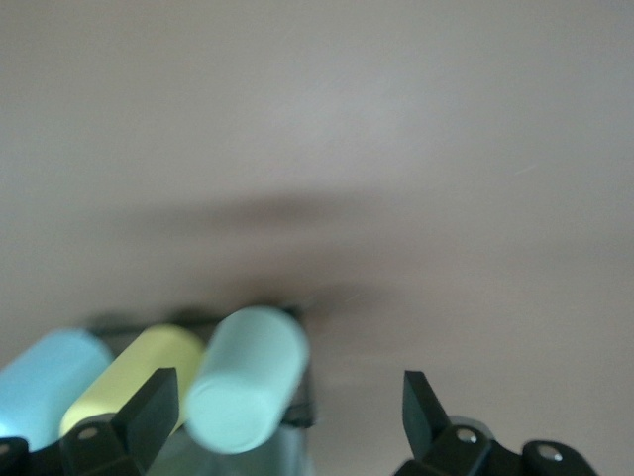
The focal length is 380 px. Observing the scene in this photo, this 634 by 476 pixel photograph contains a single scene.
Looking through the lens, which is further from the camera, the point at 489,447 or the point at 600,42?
the point at 600,42

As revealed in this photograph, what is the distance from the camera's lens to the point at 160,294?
0.380m

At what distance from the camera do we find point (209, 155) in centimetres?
35.4

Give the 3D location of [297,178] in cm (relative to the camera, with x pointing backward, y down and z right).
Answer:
(-36.1, -5.8, -2.1)

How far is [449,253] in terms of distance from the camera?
0.379 m

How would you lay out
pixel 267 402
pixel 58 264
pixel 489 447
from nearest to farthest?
pixel 489 447
pixel 267 402
pixel 58 264

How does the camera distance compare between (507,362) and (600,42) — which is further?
(507,362)

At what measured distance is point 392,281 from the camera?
38.3cm

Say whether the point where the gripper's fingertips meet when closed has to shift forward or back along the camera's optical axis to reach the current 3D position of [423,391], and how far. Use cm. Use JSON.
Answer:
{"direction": "back", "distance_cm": 3.5}

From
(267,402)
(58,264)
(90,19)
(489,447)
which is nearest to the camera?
(489,447)

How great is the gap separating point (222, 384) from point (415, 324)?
22.6 cm

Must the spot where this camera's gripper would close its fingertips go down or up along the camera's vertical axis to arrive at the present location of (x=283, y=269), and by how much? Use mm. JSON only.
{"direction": "up", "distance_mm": 31}

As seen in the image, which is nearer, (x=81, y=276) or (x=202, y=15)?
(x=202, y=15)

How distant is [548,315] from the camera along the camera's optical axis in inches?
15.55

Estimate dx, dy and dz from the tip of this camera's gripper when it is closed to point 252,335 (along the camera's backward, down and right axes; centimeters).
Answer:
(-11.1, 0.9, -3.8)

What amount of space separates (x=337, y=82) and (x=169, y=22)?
15.4 centimetres

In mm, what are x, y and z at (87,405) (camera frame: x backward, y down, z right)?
(-238, 104, -145)

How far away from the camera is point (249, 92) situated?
0.344 metres

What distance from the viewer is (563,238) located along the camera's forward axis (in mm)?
379

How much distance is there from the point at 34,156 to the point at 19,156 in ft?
0.044

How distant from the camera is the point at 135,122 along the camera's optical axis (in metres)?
0.347

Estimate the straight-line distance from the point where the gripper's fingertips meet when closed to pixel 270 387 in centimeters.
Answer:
8.7

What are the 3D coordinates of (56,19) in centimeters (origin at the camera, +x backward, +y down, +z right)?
(-32.8, -19.0, -22.7)

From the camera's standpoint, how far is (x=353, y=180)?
1.189 feet

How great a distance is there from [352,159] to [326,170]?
1.03 inches

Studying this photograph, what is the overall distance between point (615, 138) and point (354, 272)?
27.9 cm

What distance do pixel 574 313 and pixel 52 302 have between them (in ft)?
1.746
